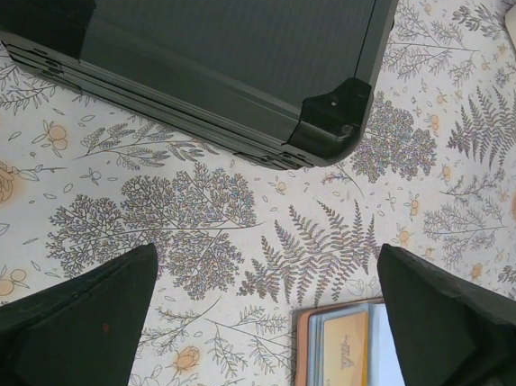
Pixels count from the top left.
the orange card at (342, 355) horizontal offset from tool tip (metres; positive means right): +0.065
camera depth of the orange card at (342, 355) (metres): 0.362
the black hard case at (189, 58) offset from gripper (L/R) (metres; use signs: + is right): -0.041
